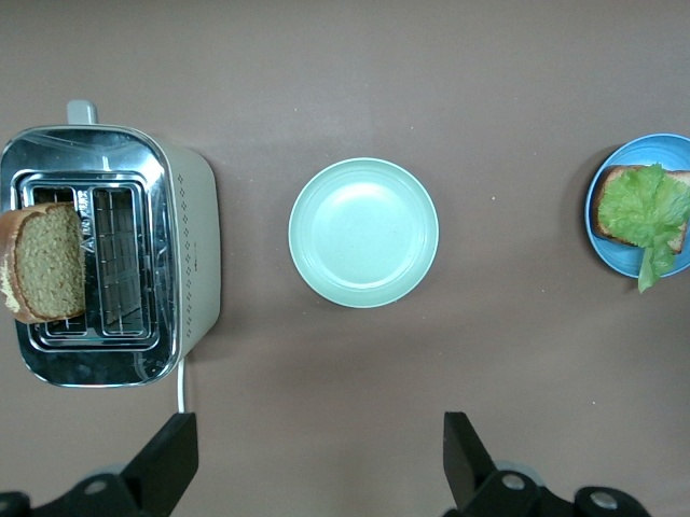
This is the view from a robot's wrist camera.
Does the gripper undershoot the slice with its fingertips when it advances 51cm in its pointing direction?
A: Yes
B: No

B

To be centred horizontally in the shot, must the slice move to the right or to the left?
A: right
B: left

A

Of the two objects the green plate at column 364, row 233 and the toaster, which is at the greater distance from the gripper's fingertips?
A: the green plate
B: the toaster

A

